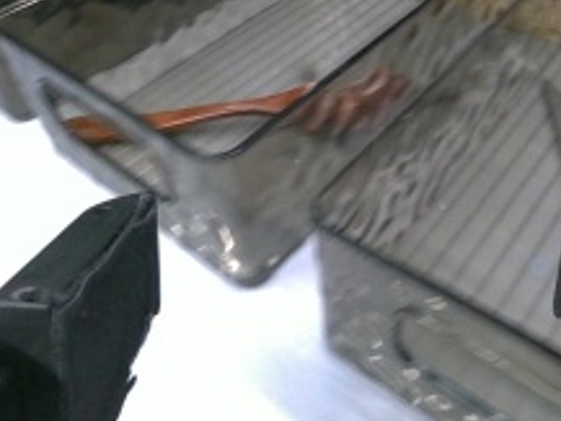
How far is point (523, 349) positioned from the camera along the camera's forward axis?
13.1cm

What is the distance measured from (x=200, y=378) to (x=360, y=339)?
0.209 ft

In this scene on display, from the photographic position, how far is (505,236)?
0.24 metres

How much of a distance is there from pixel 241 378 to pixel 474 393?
86 millimetres

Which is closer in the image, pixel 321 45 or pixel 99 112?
pixel 99 112

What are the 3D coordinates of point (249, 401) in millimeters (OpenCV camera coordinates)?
(-11, 68, 205)

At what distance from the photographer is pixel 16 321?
64 mm

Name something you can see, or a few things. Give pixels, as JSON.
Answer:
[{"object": "red spoon", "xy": [272, 109]}]

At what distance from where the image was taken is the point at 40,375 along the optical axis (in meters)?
0.07

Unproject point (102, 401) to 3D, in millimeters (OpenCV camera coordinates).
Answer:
(-23, 25, 76)

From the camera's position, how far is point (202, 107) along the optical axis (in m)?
0.30

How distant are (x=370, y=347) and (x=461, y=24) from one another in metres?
0.16

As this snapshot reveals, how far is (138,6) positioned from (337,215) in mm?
211

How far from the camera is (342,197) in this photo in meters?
0.18

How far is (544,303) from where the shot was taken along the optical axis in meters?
0.22

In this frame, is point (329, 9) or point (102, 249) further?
point (329, 9)

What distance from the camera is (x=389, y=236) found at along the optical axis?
0.23 m

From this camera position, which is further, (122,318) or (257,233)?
(257,233)
